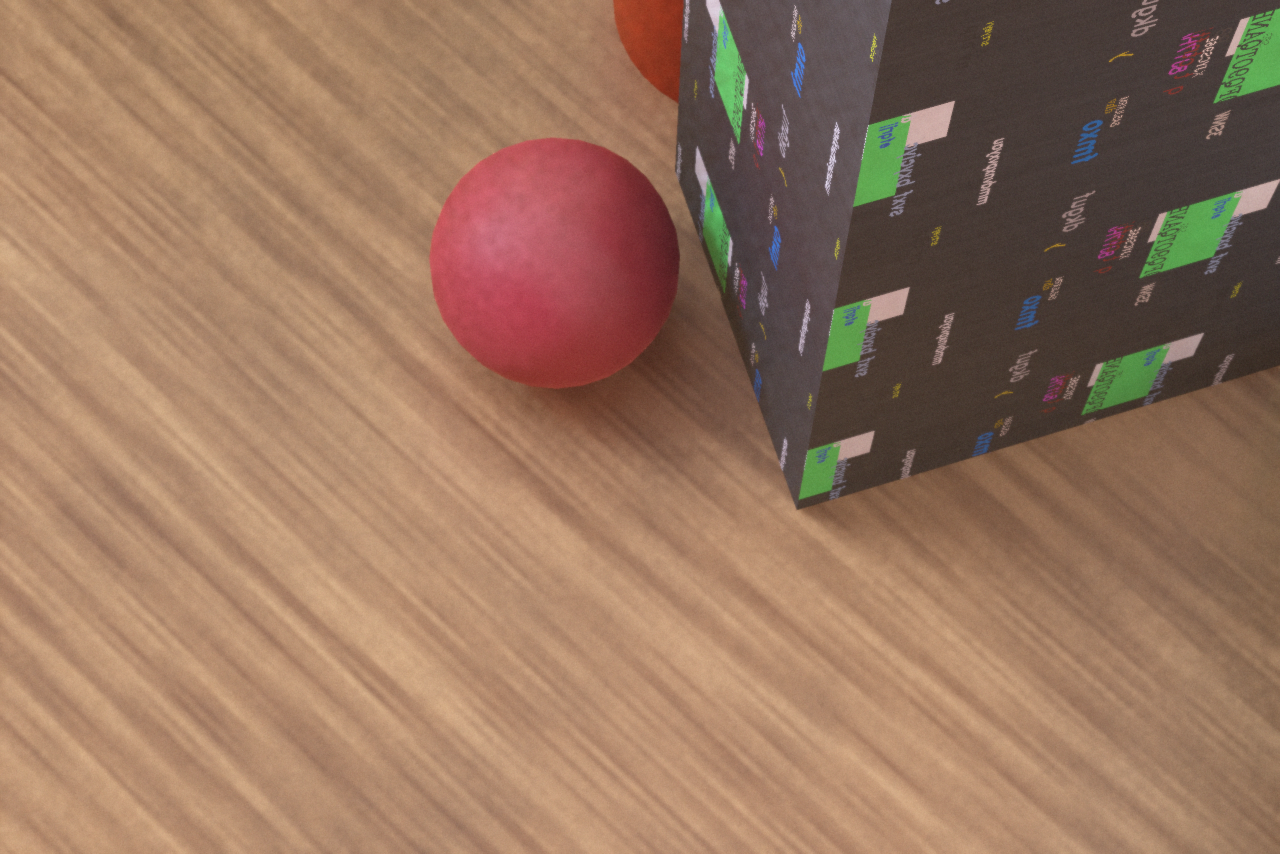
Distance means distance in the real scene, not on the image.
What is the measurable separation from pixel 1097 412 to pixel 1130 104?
0.117 m

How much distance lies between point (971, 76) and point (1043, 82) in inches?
0.48

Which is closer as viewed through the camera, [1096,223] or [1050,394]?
[1096,223]

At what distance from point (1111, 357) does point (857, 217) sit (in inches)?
3.72

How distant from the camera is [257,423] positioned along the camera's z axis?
0.471m

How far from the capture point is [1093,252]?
1.314ft

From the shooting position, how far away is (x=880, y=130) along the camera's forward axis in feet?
1.119

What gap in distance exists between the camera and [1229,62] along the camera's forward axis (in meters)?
0.355

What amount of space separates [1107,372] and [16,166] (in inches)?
7.29

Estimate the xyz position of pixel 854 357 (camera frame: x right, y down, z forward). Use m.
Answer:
(0.030, -0.010, 0.409)

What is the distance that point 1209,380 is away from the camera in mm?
471

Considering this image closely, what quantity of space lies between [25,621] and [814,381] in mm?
134

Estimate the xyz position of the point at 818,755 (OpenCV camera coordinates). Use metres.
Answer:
(0.028, 0.051, 0.452)

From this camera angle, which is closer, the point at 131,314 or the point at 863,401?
the point at 863,401

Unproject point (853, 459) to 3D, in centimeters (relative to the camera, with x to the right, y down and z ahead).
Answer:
(3.3, 0.5, 45.1)

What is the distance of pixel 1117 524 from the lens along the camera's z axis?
1.529 ft

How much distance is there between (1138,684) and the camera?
457mm

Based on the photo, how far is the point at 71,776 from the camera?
449mm

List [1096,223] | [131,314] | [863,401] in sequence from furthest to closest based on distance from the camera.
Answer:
1. [131,314]
2. [863,401]
3. [1096,223]

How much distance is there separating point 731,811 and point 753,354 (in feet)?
0.239

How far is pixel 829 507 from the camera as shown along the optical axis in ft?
1.531

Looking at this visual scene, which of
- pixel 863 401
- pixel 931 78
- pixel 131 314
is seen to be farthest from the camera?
pixel 131 314

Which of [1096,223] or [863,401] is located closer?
[1096,223]
